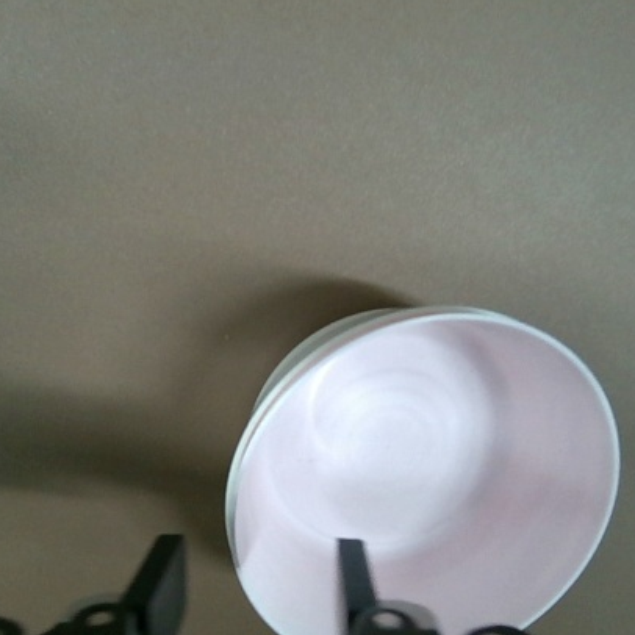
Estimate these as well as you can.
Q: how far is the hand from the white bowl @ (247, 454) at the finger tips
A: roughly 4.0 cm
